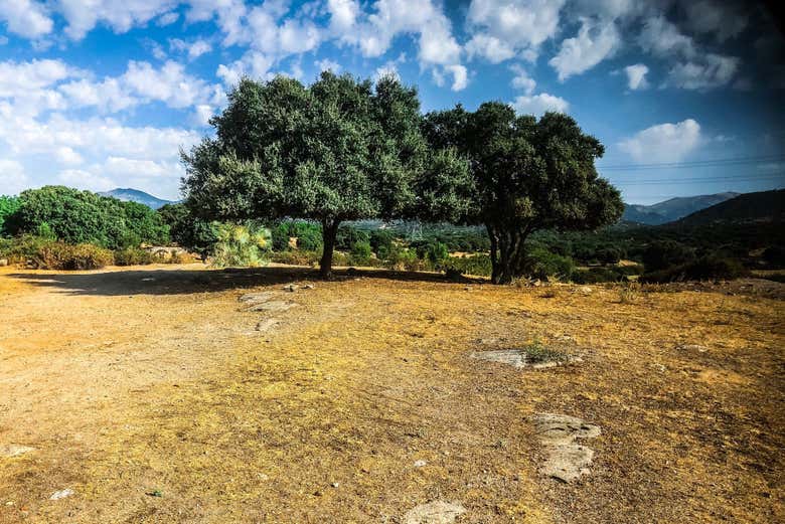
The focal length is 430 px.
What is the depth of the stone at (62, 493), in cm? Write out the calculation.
Edges: (49, 497), (73, 491)
True span ≈ 19.9 cm
Apparent span = √((73 - 49)² + (497 - 491)²) = 25 px
Depth = focal length · true span / apparent span = 430 · 19.9 / 25 = 342.3 cm
